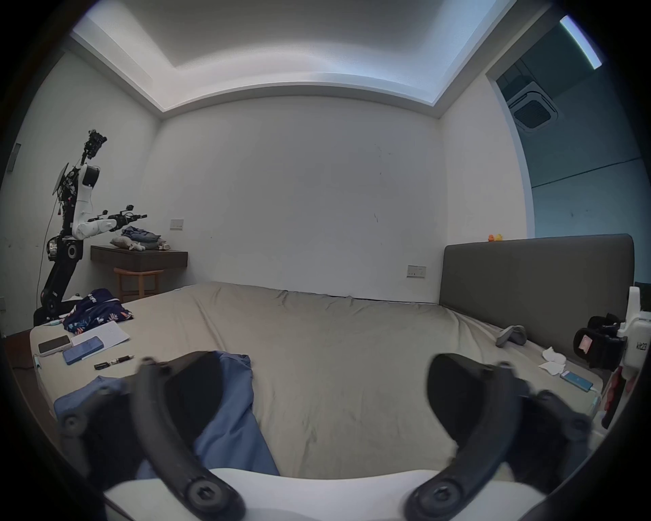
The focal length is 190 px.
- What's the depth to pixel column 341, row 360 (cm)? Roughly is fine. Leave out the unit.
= 54
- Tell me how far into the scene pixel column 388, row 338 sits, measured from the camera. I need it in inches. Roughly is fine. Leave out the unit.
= 29
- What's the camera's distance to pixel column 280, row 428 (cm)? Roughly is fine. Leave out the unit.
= 26
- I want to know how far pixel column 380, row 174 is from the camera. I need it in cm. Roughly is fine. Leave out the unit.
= 144
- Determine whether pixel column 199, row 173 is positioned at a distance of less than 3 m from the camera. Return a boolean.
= true
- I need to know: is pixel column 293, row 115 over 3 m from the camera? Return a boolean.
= false
